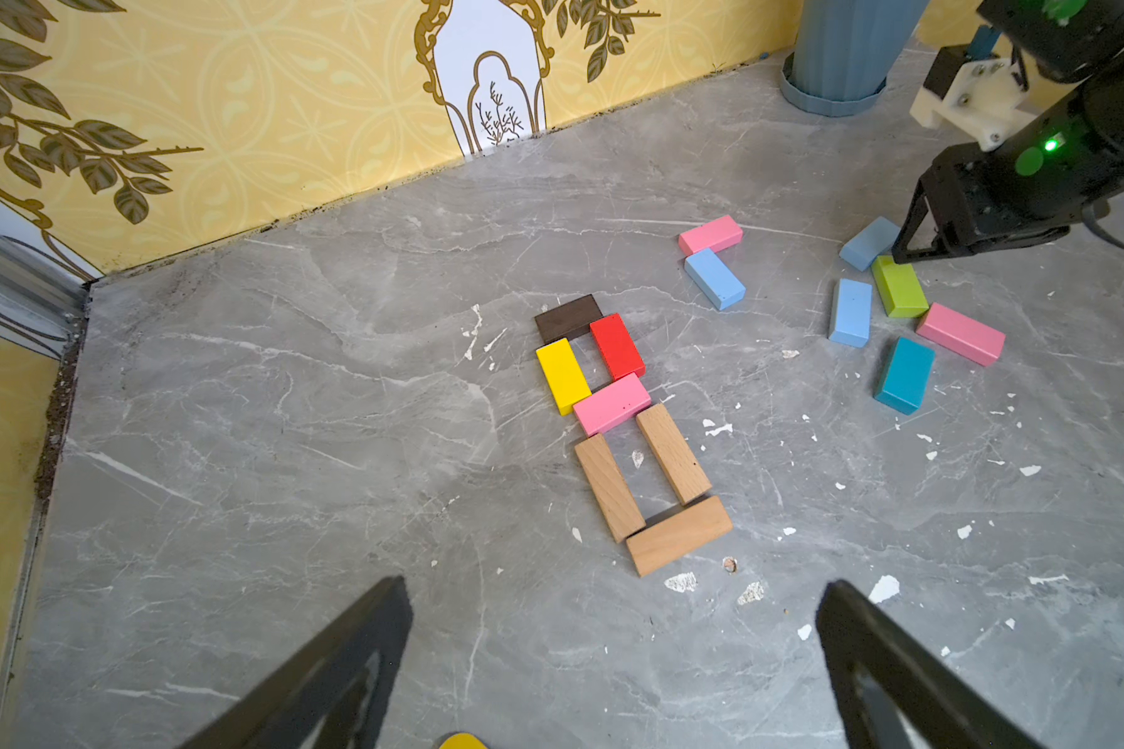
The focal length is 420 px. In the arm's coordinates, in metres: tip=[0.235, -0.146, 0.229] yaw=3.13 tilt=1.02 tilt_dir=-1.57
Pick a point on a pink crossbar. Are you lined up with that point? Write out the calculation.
Pink crossbar: at (947, 327)
Where the gripper would land, going straight down: (616, 627)
Offset right in the picture ≈ 0.292 m
Offset up in the picture ≈ 0.208 m
Picture right, in the arm's axes = (cos(yaw), sin(yaw)) = (cos(3.13), sin(3.13)) = (-1.000, 0.012)
Picture up, in the arm's axes = (-sin(yaw), cos(yaw)) = (-0.012, -1.000)
Move = offset right · picture right + offset up · picture up = 0.292 · (-1.000, 0.012) + 0.208 · (-0.012, -1.000) = (-0.294, -0.204) m
New position = tip + move = (0.235, -0.146) + (-0.294, -0.204) = (-0.059, -0.350) m
Length of the move = √((-0.294)² + (-0.204)²) = 0.358 m
Lined up (within 0.02 m)? 0.358 ≥ 0.02, so no
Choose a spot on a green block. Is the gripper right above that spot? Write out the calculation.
Green block: at (901, 291)
Where the gripper would land, going straight down: (616, 627)
Offset right in the picture ≈ 0.262 m
Offset up in the picture ≈ 0.244 m
Picture right, in the arm's axes = (cos(yaw), sin(yaw)) = (cos(3.13), sin(3.13)) = (-1.000, 0.012)
Picture up, in the arm's axes = (-sin(yaw), cos(yaw)) = (-0.012, -1.000)
Move = offset right · picture right + offset up · picture up = 0.262 · (-1.000, 0.012) + 0.244 · (-0.012, -1.000) = (-0.265, -0.241) m
New position = tip + move = (0.235, -0.146) + (-0.265, -0.241) = (-0.030, -0.387) m
Length of the move = √((-0.265)² + (-0.241)²) = 0.358 m
Lined up (within 0.02 m)? 0.358 ≥ 0.02, so no
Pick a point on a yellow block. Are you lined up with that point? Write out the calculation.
Yellow block: at (562, 371)
Where the gripper would land, going straight down: (616, 627)
Offset right in the picture ≈ -0.044 m
Offset up in the picture ≈ 0.179 m
Picture right, in the arm's axes = (cos(yaw), sin(yaw)) = (cos(3.13), sin(3.13)) = (-1.000, 0.012)
Picture up, in the arm's axes = (-sin(yaw), cos(yaw)) = (-0.012, -1.000)
Move = offset right · picture right + offset up · picture up = -0.044 · (-1.000, 0.012) + 0.179 · (-0.012, -1.000) = (0.042, -0.180) m
New position = tip + move = (0.235, -0.146) + (0.042, -0.180) = (0.277, -0.326) m
Length of the move = √(0.042² + (-0.180)²) = 0.185 m
Lined up (within 0.02 m)? 0.185 ≥ 0.02, so no
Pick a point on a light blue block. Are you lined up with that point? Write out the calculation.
Light blue block: at (709, 272)
Where the gripper would land, going straight down: (616, 627)
Offset right in the picture ≈ 0.095 m
Offset up in the picture ≈ 0.277 m
Picture right, in the arm's axes = (cos(yaw), sin(yaw)) = (cos(3.13), sin(3.13)) = (-1.000, 0.012)
Picture up, in the arm's axes = (-sin(yaw), cos(yaw)) = (-0.012, -1.000)
Move = offset right · picture right + offset up · picture up = 0.095 · (-1.000, 0.012) + 0.277 · (-0.012, -1.000) = (-0.098, -0.276) m
New position = tip + move = (0.235, -0.146) + (-0.098, -0.276) = (0.137, -0.422) m
Length of the move = √((-0.098)² + (-0.276)²) = 0.293 m
Lined up (within 0.02 m)? 0.293 ≥ 0.02, so no
